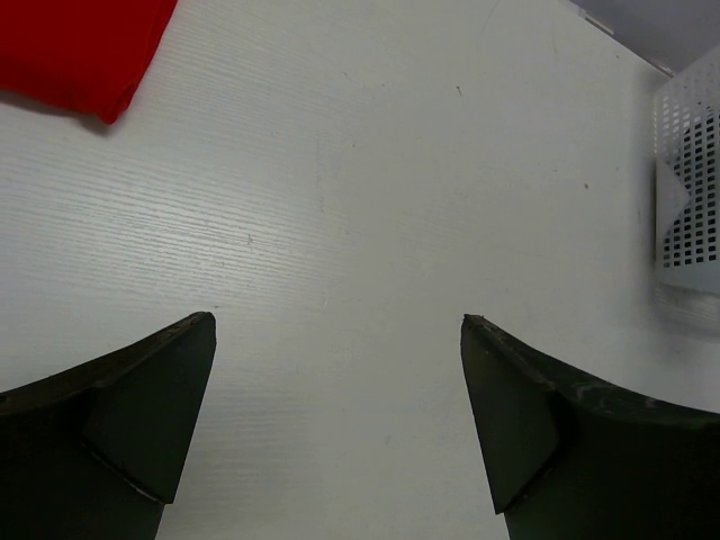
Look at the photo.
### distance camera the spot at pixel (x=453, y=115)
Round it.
The scene depth at the spot at pixel (x=453, y=115) is 42 cm.

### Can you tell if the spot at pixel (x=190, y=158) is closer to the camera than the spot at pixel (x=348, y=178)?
yes

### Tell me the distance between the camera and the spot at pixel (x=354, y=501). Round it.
The distance from the camera to the spot at pixel (x=354, y=501) is 33 cm.

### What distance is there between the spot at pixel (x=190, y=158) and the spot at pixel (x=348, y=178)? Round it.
Between the spot at pixel (x=190, y=158) and the spot at pixel (x=348, y=178), the distance is 12 cm.

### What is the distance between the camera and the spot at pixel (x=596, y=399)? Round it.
Measured from the camera, the spot at pixel (x=596, y=399) is 8 cm away.

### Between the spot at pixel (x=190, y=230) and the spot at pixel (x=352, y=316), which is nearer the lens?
Comparing how far the spot at pixel (x=352, y=316) and the spot at pixel (x=190, y=230) are from the camera, the nearer is the spot at pixel (x=190, y=230).

